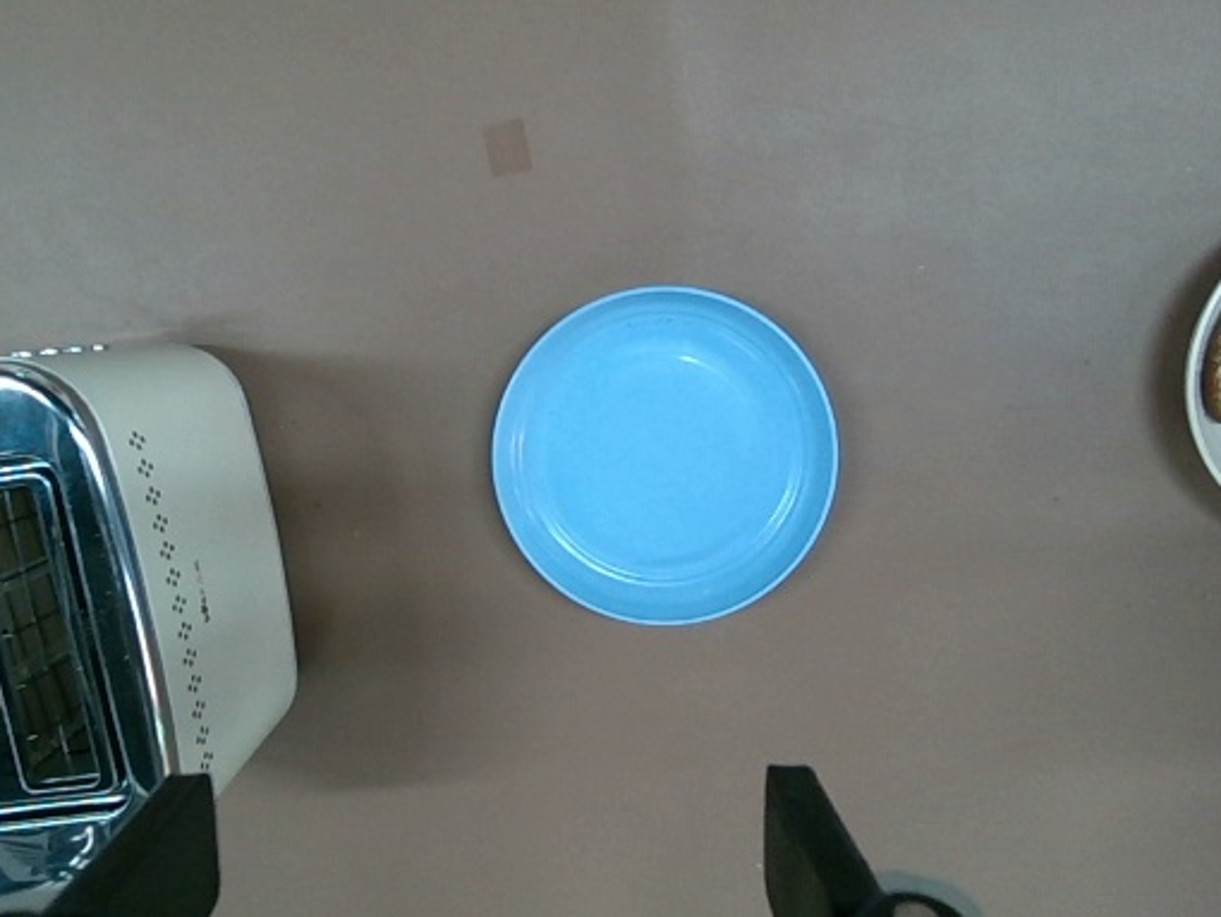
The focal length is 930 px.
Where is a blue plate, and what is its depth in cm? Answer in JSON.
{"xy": [669, 453], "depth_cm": 55.2}
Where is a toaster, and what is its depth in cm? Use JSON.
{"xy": [82, 482], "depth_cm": 39.4}
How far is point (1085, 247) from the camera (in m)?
0.529
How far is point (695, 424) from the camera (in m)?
0.548
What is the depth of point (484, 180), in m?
0.544
